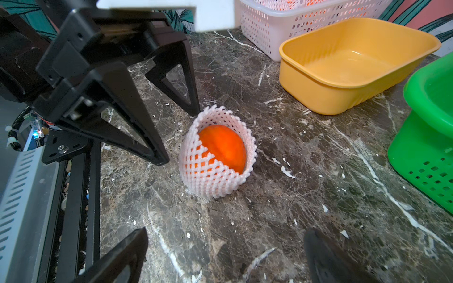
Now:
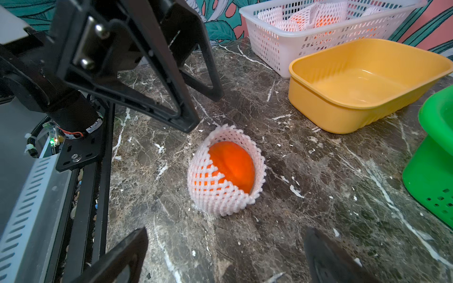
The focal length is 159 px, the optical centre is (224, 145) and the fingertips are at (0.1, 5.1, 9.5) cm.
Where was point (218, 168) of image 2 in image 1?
[208, 148]
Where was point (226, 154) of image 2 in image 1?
[217, 136]
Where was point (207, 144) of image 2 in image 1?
[195, 125]
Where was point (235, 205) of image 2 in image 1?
[226, 186]
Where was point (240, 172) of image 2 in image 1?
[231, 153]
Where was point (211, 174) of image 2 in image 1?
[201, 155]
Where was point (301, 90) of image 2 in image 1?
[291, 72]
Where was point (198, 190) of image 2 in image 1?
[189, 173]
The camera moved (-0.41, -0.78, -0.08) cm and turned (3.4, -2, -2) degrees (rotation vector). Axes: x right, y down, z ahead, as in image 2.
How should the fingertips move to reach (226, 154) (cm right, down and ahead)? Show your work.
Match in image 1: (217, 136)
Lens distortion: small
With the camera's turn undone = (217, 136) rotated by (-3.4, 2, 2) degrees = (223, 145)
Shift in y = 145 − 154 = -9 px, too small to triangulate
Depth by eye ≈ 17.6 cm
Right of the camera = (x − centre x) × depth / focal length = (226 − 224) × 17.6 / 159 = 0.2 cm
Down from the camera = (y − centre y) × depth / focal length = (154 − 145) × 17.6 / 159 = 1.0 cm
Offset = (right, down, depth) − fingertips = (0.2, 1.0, 17.6) − (0.1, 5.1, 9.5) = (0.1, -4.1, 8.1) cm
Would closing now pinch that exact spot? no
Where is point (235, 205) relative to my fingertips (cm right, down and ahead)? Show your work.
Match in image 1: (226, 186)
Lens distortion: small
With the camera's turn undone = (226, 186) rotated by (-3.4, 2, 2) degrees = (230, 196)
Shift in y = 196 − 205 = -9 px, too small to triangulate
Depth by eye ≈ 16.4 cm
Right of the camera ≈ 1.1 cm
Down from the camera ≈ 5.8 cm
Offset = (right, down, depth) − fingertips = (1.1, 5.8, 16.4) − (0.1, 5.1, 9.5) = (1.0, 0.7, 6.9) cm
Would closing now pinch that exact spot? no
